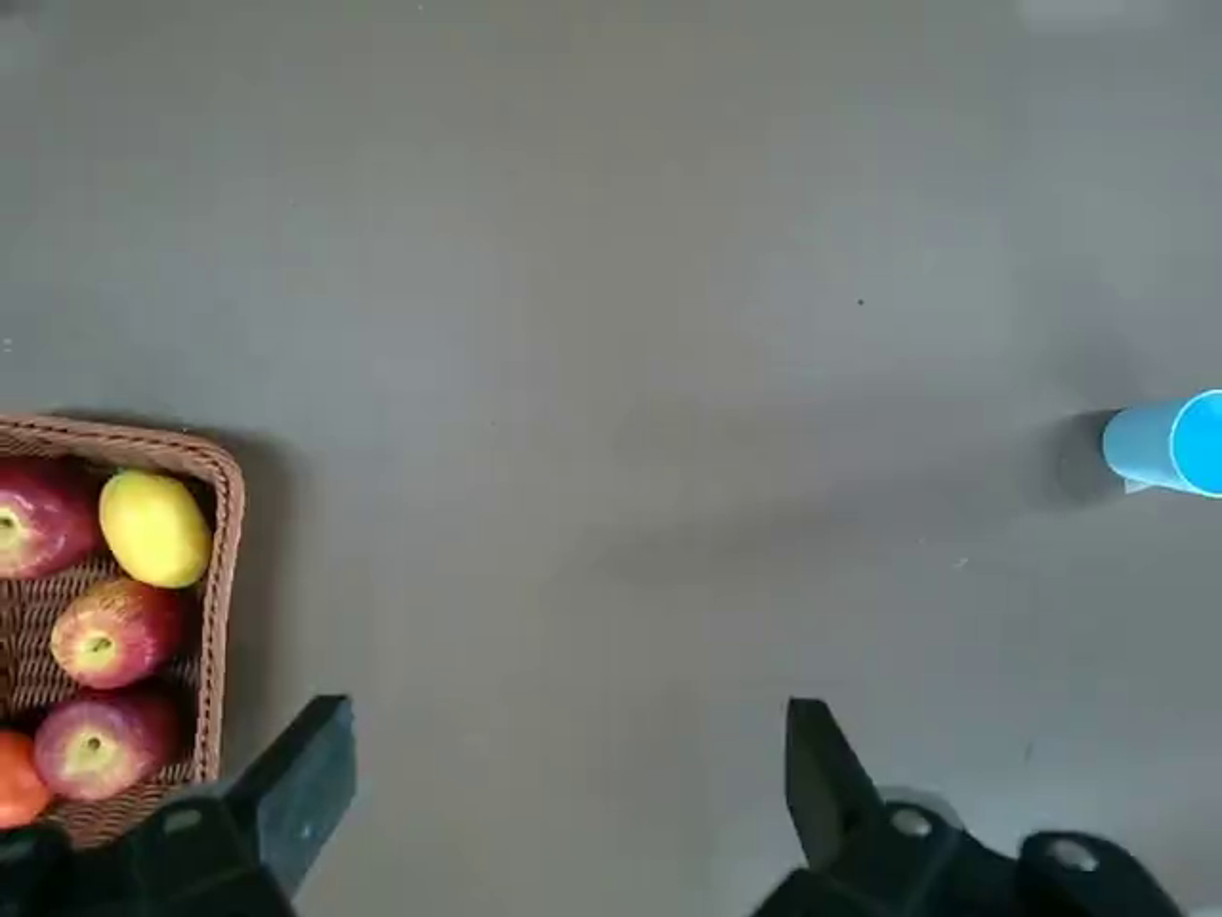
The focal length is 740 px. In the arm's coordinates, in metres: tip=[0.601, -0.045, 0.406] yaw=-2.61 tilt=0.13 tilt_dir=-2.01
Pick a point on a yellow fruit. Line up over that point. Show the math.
Yellow fruit: at (155, 526)
Going straight down, the gripper lands at: (555, 506)
Gap right in the picture ≈ -0.265 m
Gap up in the picture ≈ -0.004 m
Picture right, in the arm's axes = (cos(yaw), sin(yaw)) = (cos(-2.61), sin(-2.61)) = (-0.862, -0.507)
Picture up, in the arm's axes = (-sin(yaw), cos(yaw)) = (0.507, -0.862)
Move = gap right × picture right + gap up × picture up = -0.265 × (-0.862, -0.507) + (-0.004) × (0.507, -0.862) = (0.226, 0.138) m
Target = tip + move = (0.601, -0.045) + (0.226, 0.138) = (0.827, 0.093) m
Length of the move = √(0.226² + 0.138²) = 0.265 m
Already lined up (within 0.02 m)? 0.265 ≥ 0.02, so no
